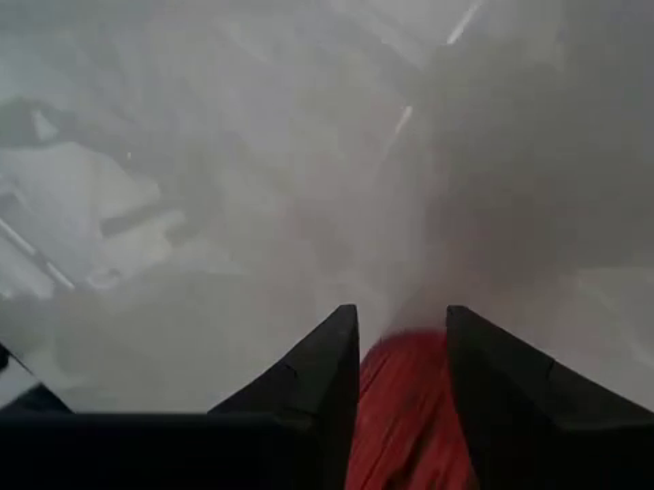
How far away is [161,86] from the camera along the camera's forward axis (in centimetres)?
14.7

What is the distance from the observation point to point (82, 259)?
0.775 ft

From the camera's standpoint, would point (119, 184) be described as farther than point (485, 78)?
Yes

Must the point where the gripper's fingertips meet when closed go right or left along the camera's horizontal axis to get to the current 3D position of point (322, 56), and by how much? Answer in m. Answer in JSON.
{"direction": "left", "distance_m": 0.021}

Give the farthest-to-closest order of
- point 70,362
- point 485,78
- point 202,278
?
point 70,362 → point 202,278 → point 485,78

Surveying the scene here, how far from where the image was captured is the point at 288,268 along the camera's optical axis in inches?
6.03

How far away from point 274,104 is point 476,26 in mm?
59

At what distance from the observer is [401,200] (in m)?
0.116

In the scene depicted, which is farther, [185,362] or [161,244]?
[185,362]

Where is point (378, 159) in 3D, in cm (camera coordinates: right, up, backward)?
(1.3, 2.2, -11.5)

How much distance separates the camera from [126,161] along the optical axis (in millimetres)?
177

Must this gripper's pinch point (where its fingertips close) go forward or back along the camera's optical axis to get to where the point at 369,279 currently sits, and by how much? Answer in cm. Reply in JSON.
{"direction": "forward", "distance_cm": 2.7}

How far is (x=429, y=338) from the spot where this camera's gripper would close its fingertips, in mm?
29

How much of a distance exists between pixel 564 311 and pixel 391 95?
6.8 centimetres

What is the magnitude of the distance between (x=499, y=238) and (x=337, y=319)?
1.77 inches

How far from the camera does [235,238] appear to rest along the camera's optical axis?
162 millimetres

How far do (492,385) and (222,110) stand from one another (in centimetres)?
10.9

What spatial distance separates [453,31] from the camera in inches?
3.58

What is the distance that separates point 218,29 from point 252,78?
0.016 m

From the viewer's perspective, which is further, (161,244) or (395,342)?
(161,244)

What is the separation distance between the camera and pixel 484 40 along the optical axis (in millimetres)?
88

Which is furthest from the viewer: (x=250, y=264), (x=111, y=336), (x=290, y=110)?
(x=111, y=336)

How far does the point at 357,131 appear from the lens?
114mm

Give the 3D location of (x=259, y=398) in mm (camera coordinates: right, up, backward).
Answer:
(-9, -22, -63)

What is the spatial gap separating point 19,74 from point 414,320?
0.612 ft

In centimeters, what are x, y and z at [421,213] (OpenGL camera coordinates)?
(2.5, 0.8, -11.5)

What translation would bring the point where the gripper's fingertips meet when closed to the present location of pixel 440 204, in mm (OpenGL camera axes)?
(9, 29, -3)
